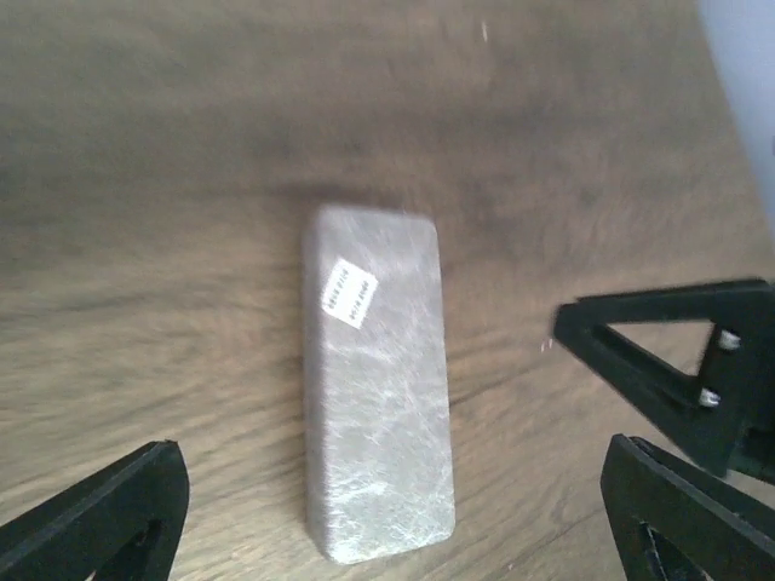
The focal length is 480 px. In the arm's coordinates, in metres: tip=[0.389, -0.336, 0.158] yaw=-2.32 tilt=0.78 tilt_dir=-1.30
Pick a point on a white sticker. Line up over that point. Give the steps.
White sticker: pixel (348, 294)
Spot straight below the gripper: (252, 426)
Offset right in the picture ≈ 0.035 m
Offset up in the picture ≈ 0.060 m
Picture right, in the arm's axes = (cos(yaw), sin(yaw)) = (cos(-2.32), sin(-2.32)) = (-0.681, -0.732)
Picture up, in the arm's axes = (-sin(yaw), cos(yaw)) = (0.732, -0.681)
Move = offset right * picture right + offset up * picture up = 0.035 * (-0.681, -0.732) + 0.060 * (0.732, -0.681) = (0.020, -0.066) m
New position = tip + move = (0.389, -0.336) + (0.020, -0.066) = (0.409, -0.402) m
Length of the move = sqrt(0.020^2 + (-0.066)^2) = 0.069 m
Lined up already (within 0.02 m)? 0.069 >= 0.02, so no
